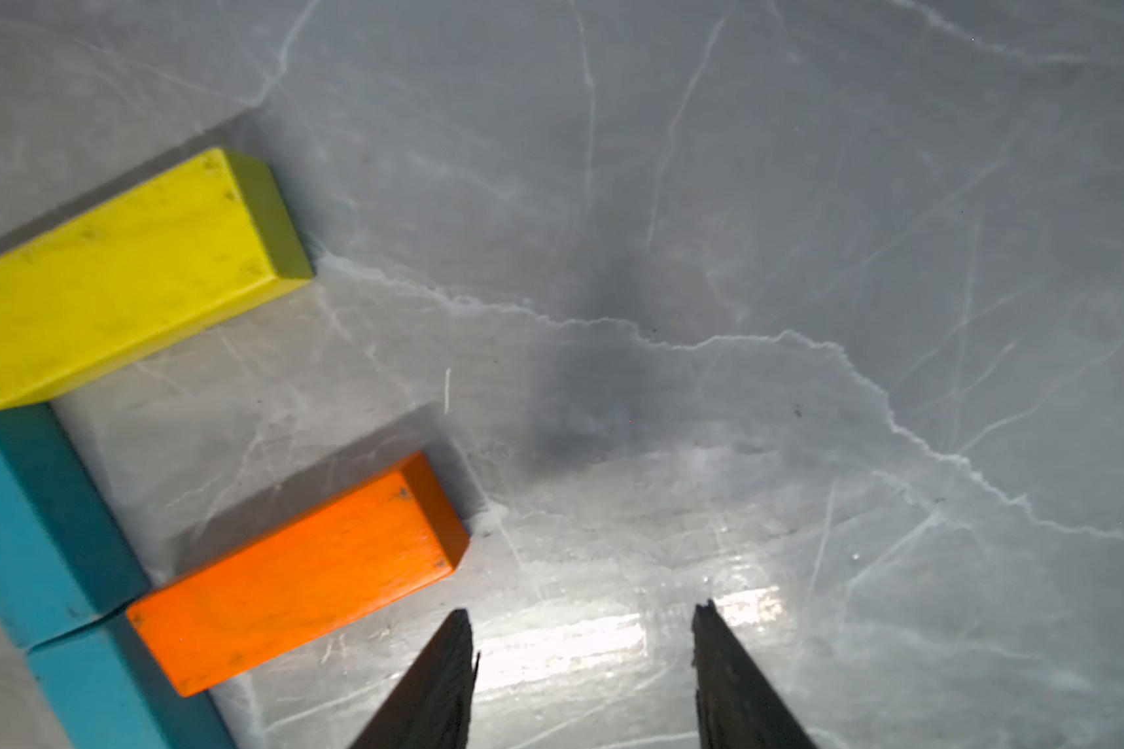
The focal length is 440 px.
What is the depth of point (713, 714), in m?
0.08
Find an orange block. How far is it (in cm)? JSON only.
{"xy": [382, 541], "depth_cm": 11.2}
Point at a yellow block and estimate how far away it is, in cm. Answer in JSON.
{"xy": [186, 252], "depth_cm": 10.2}
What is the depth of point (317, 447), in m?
0.12
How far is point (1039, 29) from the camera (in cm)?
9.7
